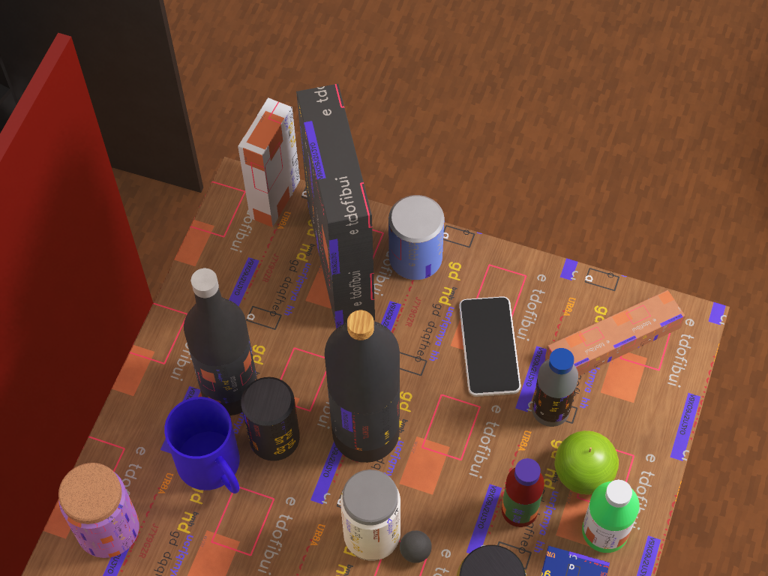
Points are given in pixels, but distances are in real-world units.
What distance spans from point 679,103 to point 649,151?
15.0 cm

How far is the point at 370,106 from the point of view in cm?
331.7

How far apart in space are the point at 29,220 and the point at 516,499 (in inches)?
31.35

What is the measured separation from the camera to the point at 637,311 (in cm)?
199.1

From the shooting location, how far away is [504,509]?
1872 mm

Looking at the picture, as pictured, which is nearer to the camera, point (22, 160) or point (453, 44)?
point (22, 160)

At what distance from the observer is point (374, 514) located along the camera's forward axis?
1.749 meters

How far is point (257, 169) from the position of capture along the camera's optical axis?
1.977m

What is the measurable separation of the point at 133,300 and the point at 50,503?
1.237 ft

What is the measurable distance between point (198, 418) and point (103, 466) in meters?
0.163

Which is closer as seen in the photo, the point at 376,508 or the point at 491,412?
the point at 376,508

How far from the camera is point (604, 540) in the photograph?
1.831 meters

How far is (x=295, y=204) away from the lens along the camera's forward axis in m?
2.119

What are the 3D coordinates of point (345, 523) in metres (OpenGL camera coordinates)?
(-0.046, -0.283, -1.794)

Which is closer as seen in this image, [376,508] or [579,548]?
[376,508]

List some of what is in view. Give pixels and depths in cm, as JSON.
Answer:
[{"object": "phone", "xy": [489, 346], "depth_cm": 200.0}, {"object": "bottle", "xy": [218, 343], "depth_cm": 179.3}]

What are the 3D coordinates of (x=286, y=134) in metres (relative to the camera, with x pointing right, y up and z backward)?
(-0.130, 0.205, -2.002)

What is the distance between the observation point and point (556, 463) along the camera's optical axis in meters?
1.881
